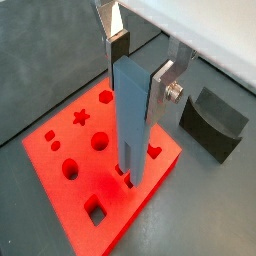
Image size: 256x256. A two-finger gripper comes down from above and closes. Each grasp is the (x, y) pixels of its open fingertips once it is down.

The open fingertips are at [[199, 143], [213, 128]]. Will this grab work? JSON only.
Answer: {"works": true}

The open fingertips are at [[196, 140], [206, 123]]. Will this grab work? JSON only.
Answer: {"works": true}

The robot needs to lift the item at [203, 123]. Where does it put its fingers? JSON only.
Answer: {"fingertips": [[217, 126], [233, 165]]}

